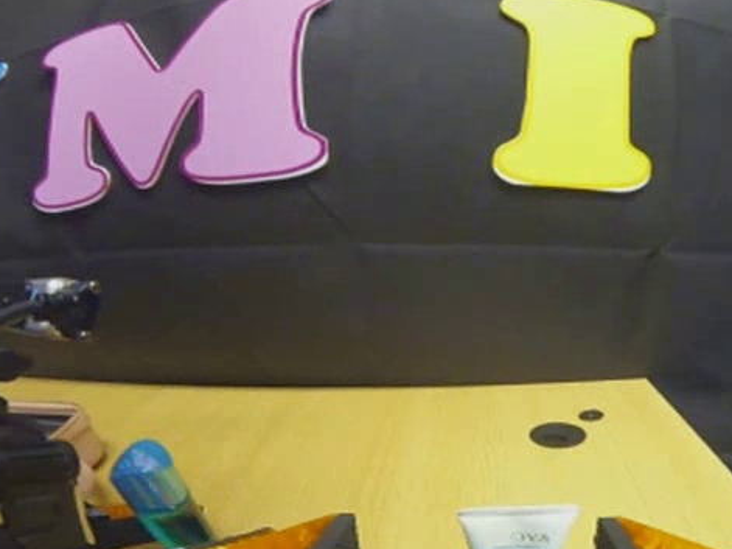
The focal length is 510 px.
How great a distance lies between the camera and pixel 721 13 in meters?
0.376

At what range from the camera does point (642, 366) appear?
20.88 inches

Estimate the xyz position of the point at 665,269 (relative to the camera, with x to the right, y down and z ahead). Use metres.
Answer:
(0.340, -0.016, 0.485)

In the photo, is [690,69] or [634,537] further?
[690,69]

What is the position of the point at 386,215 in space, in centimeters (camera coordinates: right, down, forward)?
(1.9, -6.9, 50.1)

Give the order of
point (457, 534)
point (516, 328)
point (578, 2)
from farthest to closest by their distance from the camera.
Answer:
point (516, 328)
point (578, 2)
point (457, 534)

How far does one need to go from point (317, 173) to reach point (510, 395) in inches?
13.85

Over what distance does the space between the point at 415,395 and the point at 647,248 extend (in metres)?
0.332

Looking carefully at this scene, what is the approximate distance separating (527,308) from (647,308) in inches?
5.89

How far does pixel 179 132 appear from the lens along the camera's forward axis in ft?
1.588

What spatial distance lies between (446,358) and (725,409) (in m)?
0.429

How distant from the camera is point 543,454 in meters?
0.397

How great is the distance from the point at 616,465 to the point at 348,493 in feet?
0.793

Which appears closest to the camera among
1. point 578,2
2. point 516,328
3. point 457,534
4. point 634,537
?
point 634,537

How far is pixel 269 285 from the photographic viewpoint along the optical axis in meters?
0.542

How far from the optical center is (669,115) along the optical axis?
0.427 metres

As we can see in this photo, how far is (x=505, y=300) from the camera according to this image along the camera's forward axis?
52.2 centimetres

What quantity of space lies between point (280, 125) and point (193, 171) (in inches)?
4.30

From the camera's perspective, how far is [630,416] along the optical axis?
0.444 meters

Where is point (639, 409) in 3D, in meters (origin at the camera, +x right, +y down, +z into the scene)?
(0.296, 0.164, 0.452)

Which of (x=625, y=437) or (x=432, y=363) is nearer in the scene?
(x=625, y=437)

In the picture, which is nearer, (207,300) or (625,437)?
(625,437)

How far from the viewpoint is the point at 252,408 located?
21.81 inches
